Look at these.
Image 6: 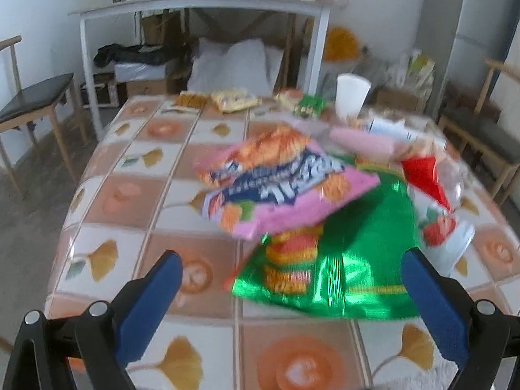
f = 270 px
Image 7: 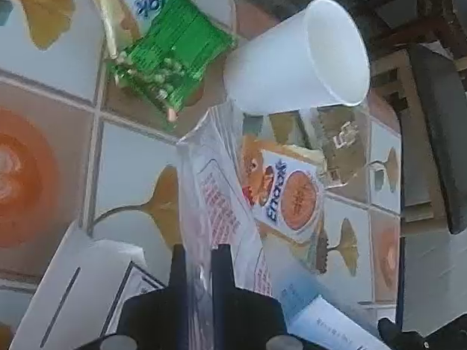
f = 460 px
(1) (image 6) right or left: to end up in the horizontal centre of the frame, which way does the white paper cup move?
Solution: Left
